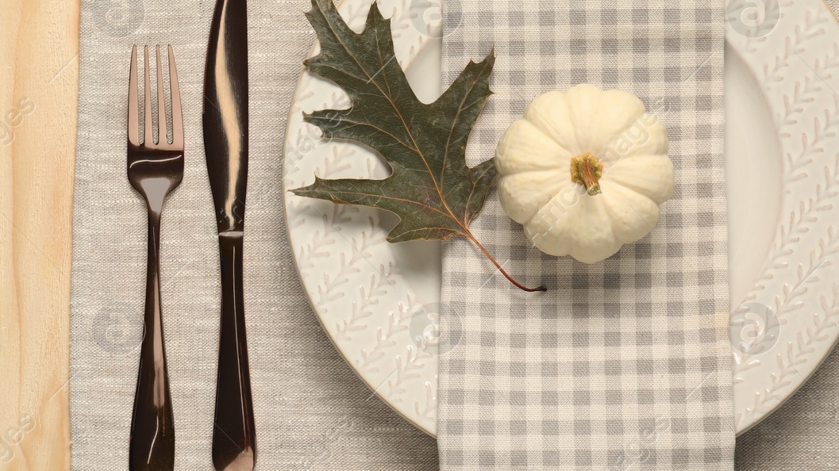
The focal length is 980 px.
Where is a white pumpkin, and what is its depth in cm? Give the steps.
Position in the image: (584, 172)
Edge pixels: (518, 223), (656, 116)
Size in pixels = √((656 - 518)² + (223 - 116)²) = 175 px
Real size ≈ 7.3 cm
Depth = focal length · real size / size in pixels = 980 · 7.3 / 175 = 40.9 cm
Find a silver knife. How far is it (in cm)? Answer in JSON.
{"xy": [230, 220], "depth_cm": 46.2}
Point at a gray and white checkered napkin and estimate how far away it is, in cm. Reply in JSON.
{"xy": [630, 318], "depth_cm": 43.3}
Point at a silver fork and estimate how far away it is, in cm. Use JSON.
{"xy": [155, 189], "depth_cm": 46.6}
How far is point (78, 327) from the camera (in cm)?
46.7
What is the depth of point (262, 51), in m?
0.474
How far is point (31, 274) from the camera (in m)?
0.477
